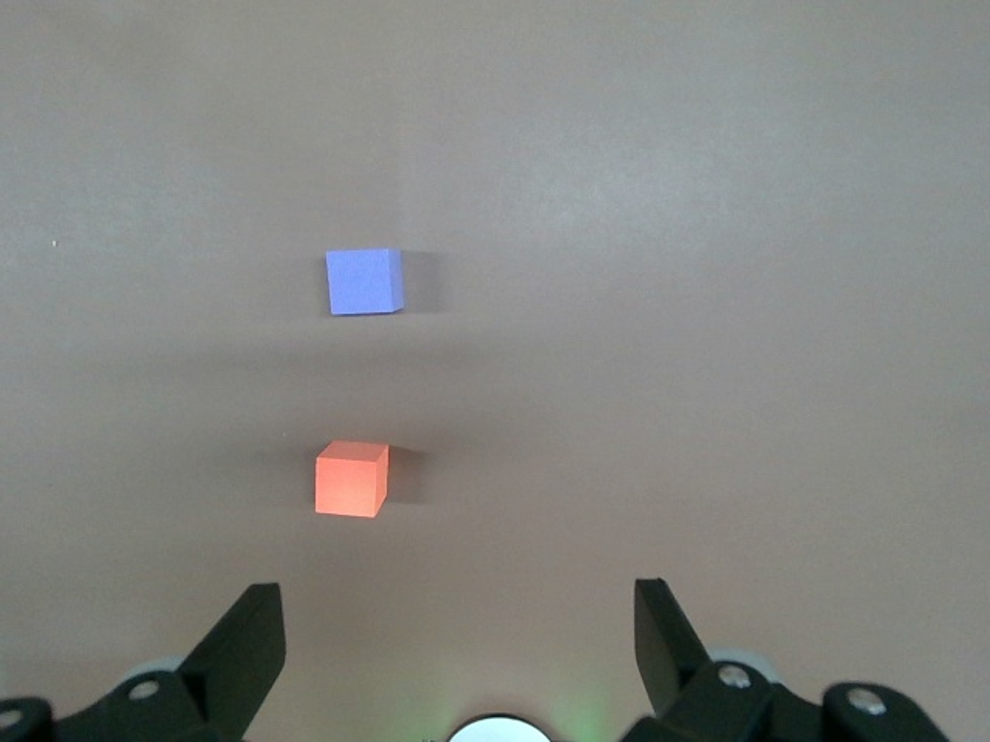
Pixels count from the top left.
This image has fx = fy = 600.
Is the blue block at <362, 277> narrow enough to be grasped by fingers that can open only to 13 cm? -> Yes
Looking through the camera, how would the blue block at <362, 277> have to move, left/right, up/down and forward/back, to end up at the orange block at <351, 470>? (Unit: centimetres) Positive means left and up and forward. -> (2.0, -18.9, 4.0)
Is the width of the orange block at <351, 470> under 15 cm? -> Yes
